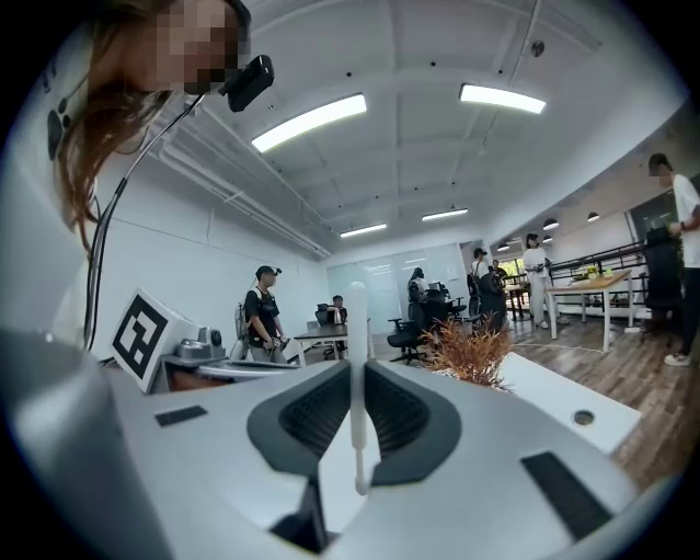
The surface at <271, 250> lies at roughly 3.29 m from the camera.
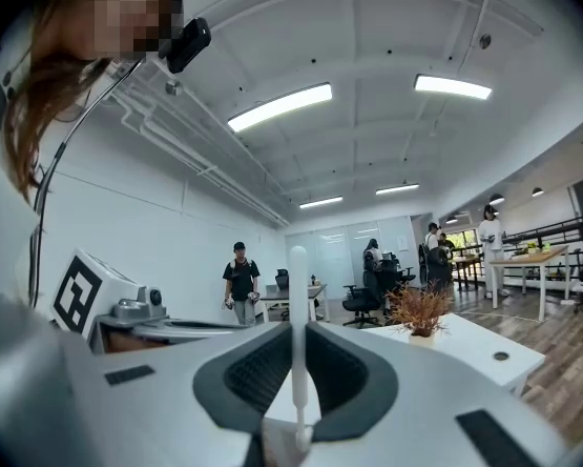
The surface at <392, 157> lies at roughly 3.71 m from the camera.
